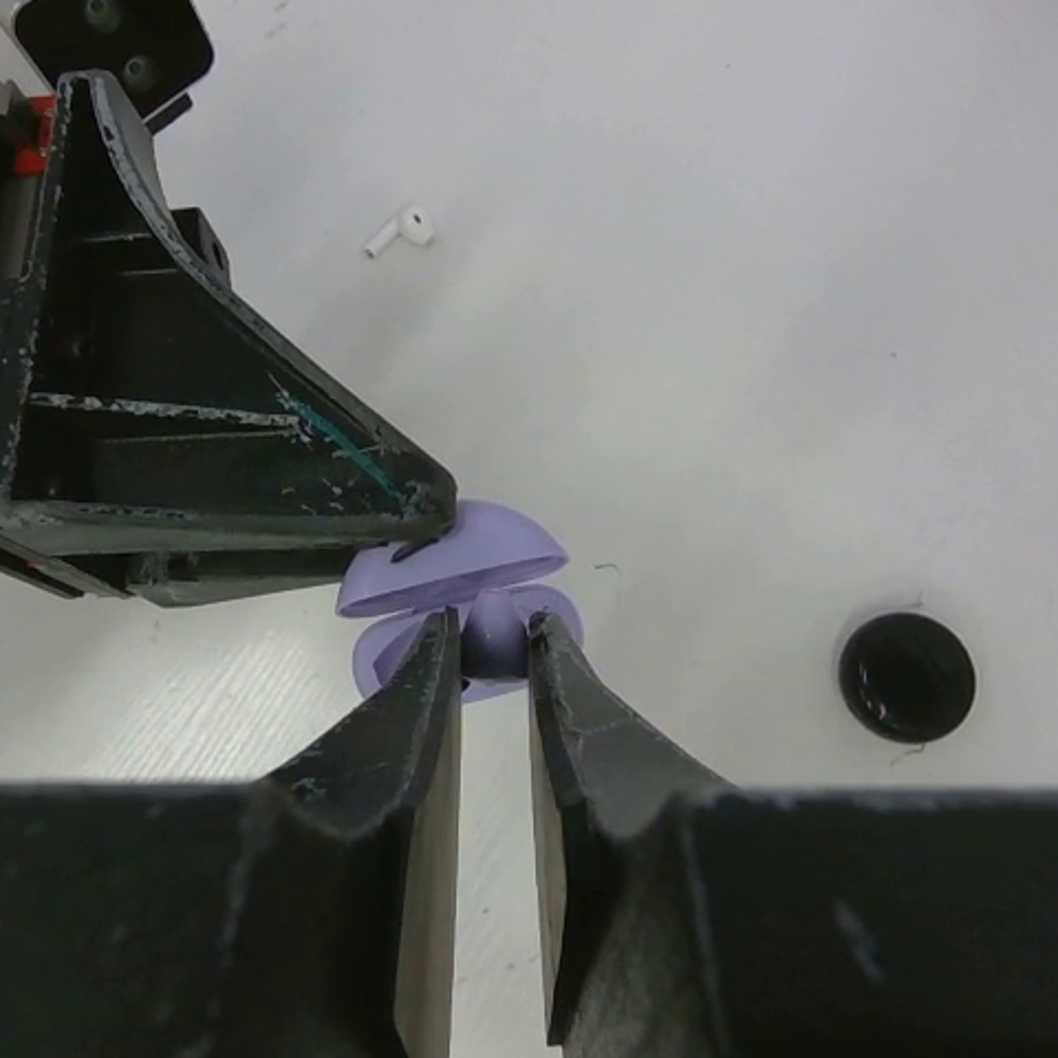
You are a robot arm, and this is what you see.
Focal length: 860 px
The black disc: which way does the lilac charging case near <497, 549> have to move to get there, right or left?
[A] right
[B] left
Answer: A
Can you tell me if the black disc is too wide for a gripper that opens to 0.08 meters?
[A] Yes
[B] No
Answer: B
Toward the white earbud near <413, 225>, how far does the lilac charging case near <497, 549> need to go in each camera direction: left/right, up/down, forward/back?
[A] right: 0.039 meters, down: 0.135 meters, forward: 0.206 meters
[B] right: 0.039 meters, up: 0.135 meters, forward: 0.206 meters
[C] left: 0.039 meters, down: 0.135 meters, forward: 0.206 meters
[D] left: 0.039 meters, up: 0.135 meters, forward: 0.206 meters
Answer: D
